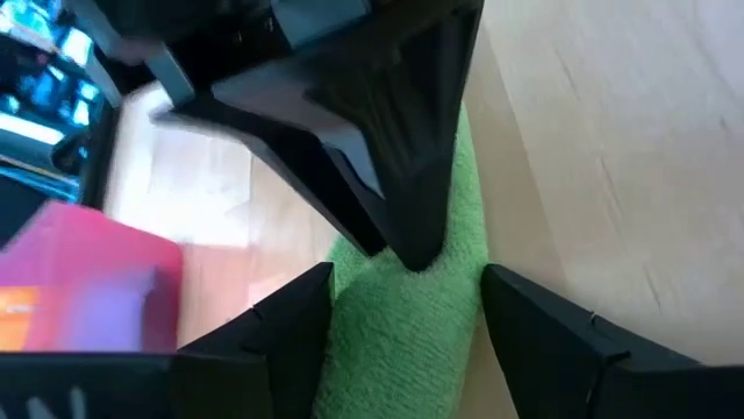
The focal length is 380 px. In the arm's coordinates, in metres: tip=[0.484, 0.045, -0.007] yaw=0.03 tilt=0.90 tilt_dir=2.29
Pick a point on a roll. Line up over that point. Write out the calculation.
Roll: at (406, 348)
Where the gripper would land: (410, 278)
Offset right in the image ≈ 0.005 m
Offset up in the image ≈ -0.019 m
Image right, in the arm's axes = (cos(yaw), sin(yaw)) = (cos(0.03), sin(0.03)) = (1.000, 0.030)
Image up, in the arm's axes = (-sin(yaw), cos(yaw)) = (-0.030, 1.000)
Move = offset right × image right + offset up × image up = 0.005 × (1.000, 0.030) + (-0.019) × (-0.030, 1.000) = (0.006, -0.019) m
New position = tip + move = (0.484, 0.045) + (0.006, -0.019) = (0.490, 0.026) m
Length of the move = √(0.006² + (-0.019)²) = 0.01992 m
Lined up before the move (within 0.02 m)? 0.01992 < 0.02, so yes
